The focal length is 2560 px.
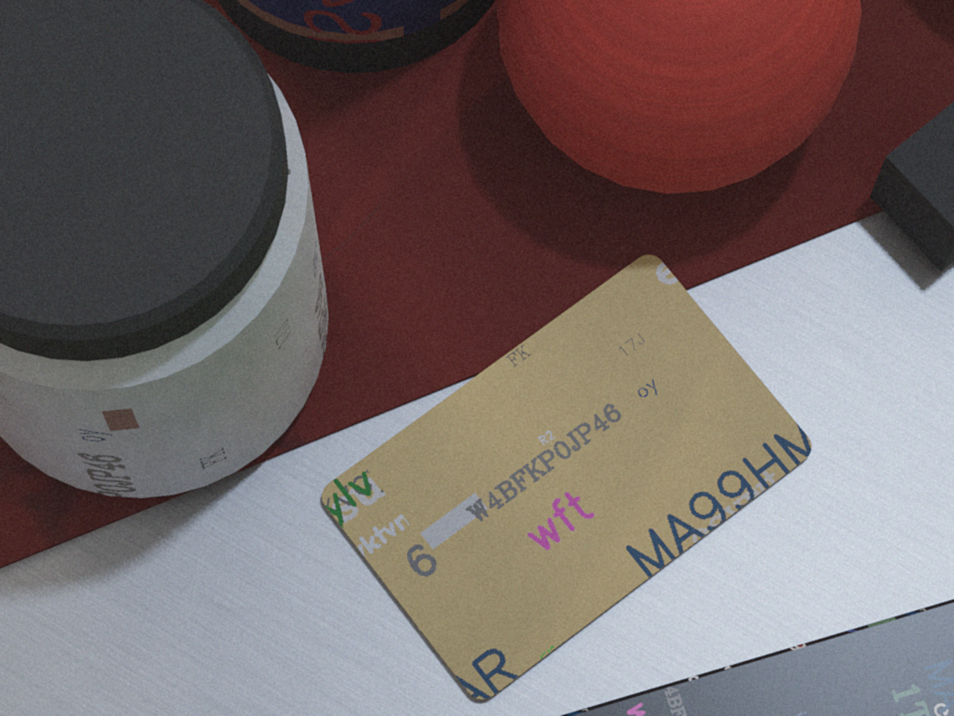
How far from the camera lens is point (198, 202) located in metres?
0.429

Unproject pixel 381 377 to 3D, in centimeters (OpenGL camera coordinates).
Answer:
(-1.9, -0.4, -52.1)

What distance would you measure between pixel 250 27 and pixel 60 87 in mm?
109

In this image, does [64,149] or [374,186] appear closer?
[64,149]

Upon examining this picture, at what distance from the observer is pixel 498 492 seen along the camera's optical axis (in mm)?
513

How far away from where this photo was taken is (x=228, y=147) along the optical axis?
43.2 centimetres

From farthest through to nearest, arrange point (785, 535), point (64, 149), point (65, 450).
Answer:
point (785, 535) > point (65, 450) > point (64, 149)

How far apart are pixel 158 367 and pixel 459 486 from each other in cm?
9.3

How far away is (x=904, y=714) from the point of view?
43.3 cm

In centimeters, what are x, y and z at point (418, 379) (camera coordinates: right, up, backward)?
(-1.2, -0.4, -52.1)

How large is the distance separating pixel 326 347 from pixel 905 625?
0.469ft

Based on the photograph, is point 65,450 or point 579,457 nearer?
point 65,450

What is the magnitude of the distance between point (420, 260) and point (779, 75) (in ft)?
0.292

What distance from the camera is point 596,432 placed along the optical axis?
51.7cm

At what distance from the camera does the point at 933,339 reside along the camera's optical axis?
526mm

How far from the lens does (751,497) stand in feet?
1.683

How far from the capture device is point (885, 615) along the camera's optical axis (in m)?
0.508

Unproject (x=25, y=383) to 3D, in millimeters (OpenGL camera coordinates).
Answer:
(-78, -4, -442)

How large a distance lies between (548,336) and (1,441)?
11.2 centimetres

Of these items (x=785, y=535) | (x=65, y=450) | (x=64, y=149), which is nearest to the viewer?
(x=64, y=149)

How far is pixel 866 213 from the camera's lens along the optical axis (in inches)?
20.99

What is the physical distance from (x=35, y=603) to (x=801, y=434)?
157 millimetres

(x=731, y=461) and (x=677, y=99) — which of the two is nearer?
(x=677, y=99)
